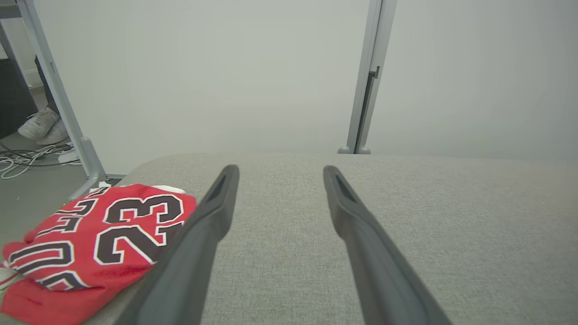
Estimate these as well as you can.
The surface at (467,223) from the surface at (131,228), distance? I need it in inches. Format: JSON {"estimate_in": 15.5}
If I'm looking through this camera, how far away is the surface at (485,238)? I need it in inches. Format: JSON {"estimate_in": 10.0}
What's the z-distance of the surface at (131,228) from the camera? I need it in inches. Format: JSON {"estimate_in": 8.9}
